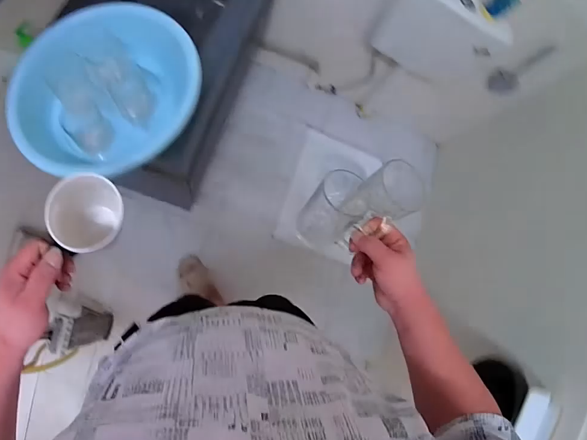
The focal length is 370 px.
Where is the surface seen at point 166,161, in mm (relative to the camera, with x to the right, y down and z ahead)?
(-294, -141, 826)

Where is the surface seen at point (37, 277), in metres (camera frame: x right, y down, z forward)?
(-0.253, 0.054, 0.301)

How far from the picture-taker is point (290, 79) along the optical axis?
5.406ft

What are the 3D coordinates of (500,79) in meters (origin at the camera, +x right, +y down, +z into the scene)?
(0.784, -0.531, 1.157)

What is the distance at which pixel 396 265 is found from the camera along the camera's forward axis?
0.476 metres

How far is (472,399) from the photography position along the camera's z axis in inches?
15.77

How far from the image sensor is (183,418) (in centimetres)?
23.4

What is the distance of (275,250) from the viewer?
5.271 feet

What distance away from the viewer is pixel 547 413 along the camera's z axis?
667 millimetres

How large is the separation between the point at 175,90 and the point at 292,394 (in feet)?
1.863

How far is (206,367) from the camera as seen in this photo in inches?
11.87

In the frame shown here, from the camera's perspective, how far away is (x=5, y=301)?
0.277 meters

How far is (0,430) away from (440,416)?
557 mm

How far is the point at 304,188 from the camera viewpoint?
1.695 meters
